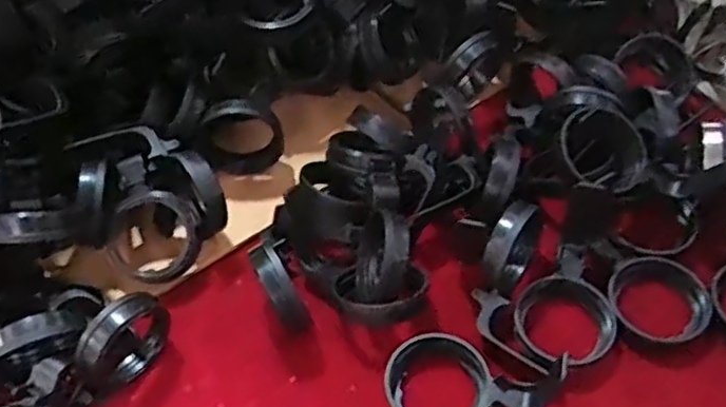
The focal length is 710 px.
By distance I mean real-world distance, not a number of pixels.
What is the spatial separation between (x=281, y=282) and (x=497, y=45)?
0.30m

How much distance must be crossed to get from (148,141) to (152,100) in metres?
0.03

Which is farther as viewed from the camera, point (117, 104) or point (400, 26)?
point (400, 26)

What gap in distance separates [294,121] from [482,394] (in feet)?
0.99

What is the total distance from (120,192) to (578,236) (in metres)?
0.35

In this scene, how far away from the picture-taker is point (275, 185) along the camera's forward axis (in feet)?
2.04

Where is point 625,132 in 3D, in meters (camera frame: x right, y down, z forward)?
(0.206, -0.056, 0.563)

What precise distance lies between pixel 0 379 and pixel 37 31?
26.2 cm

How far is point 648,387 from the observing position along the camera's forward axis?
491 millimetres

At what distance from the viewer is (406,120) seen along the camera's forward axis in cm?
65.9

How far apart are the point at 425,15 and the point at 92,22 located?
290 mm

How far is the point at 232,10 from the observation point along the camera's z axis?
61.1cm

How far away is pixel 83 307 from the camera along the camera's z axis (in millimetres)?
533

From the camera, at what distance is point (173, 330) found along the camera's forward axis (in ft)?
1.75

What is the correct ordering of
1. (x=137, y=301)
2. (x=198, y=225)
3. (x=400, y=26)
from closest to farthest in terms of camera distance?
(x=137, y=301) → (x=198, y=225) → (x=400, y=26)

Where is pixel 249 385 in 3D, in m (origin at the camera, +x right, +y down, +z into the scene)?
(-0.082, 0.132, 0.515)

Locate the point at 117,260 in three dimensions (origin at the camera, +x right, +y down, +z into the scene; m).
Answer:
(-0.197, 0.046, 0.572)

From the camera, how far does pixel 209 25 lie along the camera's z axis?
602 millimetres

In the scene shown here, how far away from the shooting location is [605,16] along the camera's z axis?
0.65 m

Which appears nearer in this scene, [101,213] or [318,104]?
[101,213]

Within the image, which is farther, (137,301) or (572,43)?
(572,43)

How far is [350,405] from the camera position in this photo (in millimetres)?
503

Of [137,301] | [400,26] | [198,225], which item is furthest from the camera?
[400,26]
